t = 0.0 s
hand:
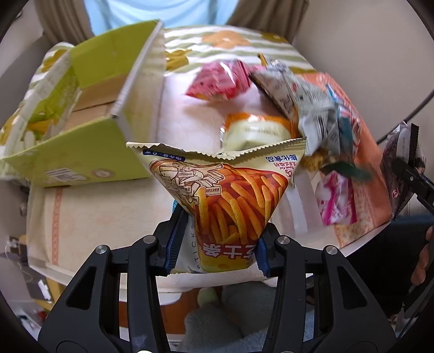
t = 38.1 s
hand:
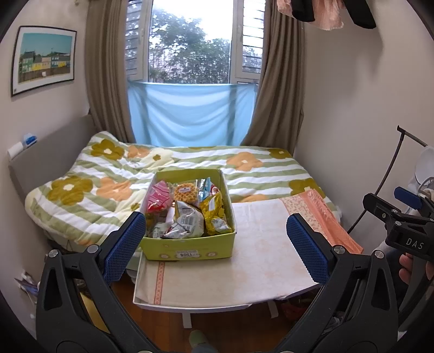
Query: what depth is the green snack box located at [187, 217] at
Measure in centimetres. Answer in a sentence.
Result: From where the picture was taken, the green snack box located at [187, 217] is about 39.5 centimetres away.
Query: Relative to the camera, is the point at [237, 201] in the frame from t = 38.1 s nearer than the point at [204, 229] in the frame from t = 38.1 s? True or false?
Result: False
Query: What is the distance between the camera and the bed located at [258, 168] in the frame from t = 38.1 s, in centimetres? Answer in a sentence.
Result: Along the camera's viewing axis, the bed located at [258, 168] in the frame from t = 38.1 s is 130.0 centimetres out.
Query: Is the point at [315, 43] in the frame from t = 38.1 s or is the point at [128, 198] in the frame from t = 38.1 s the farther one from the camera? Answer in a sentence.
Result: Comparing the point at [128, 198] in the frame from t = 38.1 s and the point at [315, 43] in the frame from t = 38.1 s, the more distant object is the point at [315, 43] in the frame from t = 38.1 s.
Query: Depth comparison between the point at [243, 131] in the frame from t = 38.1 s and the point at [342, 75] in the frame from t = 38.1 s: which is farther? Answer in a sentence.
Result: Between the point at [243, 131] in the frame from t = 38.1 s and the point at [342, 75] in the frame from t = 38.1 s, the more distant from the lens is the point at [243, 131] in the frame from t = 38.1 s.
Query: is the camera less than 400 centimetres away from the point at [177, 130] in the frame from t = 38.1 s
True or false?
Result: True
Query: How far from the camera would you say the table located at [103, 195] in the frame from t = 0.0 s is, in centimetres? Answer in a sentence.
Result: Relative to the camera, the table located at [103, 195] in the frame from t = 0.0 s sits at a depth of 21.0 centimetres.
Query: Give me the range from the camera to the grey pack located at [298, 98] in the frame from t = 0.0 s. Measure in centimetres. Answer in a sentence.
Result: As far as I can tell, the grey pack located at [298, 98] in the frame from t = 0.0 s is 19.5 centimetres from the camera.
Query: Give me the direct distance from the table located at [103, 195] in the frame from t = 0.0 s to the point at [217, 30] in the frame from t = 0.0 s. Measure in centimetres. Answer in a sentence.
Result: From the table located at [103, 195] in the frame from t = 0.0 s to the point at [217, 30] in the frame from t = 0.0 s it is 121.3 centimetres.
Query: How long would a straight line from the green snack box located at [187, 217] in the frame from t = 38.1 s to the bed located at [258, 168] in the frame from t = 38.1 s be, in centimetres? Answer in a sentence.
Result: The bed located at [258, 168] in the frame from t = 38.1 s lies at a distance from the green snack box located at [187, 217] in the frame from t = 38.1 s of about 99.5 centimetres.
